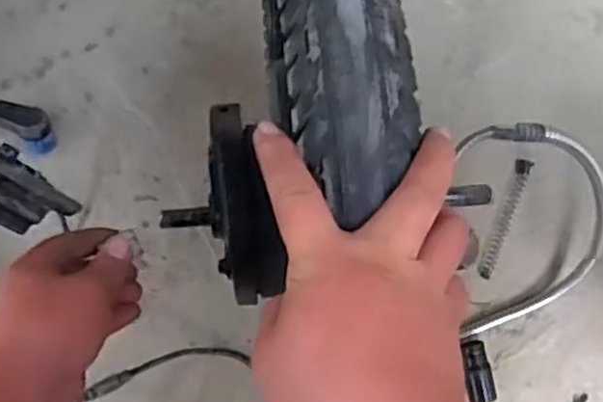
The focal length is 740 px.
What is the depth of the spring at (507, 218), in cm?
71.7
